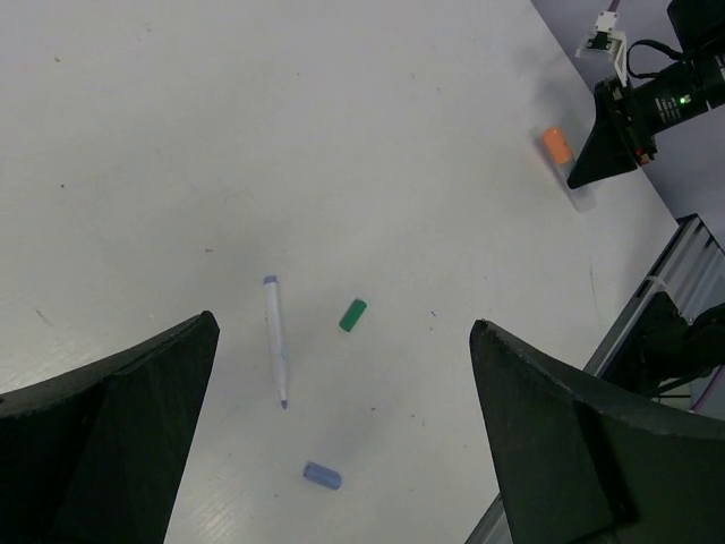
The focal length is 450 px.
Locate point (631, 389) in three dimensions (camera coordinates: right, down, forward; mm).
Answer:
(331, 140, 537)

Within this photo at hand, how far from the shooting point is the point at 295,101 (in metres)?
0.440

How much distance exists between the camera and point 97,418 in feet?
0.274

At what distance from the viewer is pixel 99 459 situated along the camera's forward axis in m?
0.084

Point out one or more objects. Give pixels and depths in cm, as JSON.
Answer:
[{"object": "pen", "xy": [273, 340], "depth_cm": 37.9}]

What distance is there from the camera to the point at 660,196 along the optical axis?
72.0 cm

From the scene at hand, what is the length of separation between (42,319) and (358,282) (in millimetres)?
253

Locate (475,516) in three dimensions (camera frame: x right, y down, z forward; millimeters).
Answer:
(111, 234, 426)

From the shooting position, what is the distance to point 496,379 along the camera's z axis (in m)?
0.123

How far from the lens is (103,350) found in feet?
1.068

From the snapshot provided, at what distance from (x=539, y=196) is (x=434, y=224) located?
0.175 meters

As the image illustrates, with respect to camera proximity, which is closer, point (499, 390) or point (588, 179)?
point (499, 390)

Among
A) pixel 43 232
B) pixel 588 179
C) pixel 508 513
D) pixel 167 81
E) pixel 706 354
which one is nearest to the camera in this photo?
pixel 508 513

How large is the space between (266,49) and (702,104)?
1.471ft

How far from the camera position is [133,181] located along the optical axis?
35.9cm

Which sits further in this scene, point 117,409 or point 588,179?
point 588,179

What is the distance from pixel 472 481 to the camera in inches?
17.05

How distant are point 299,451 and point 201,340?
266 mm
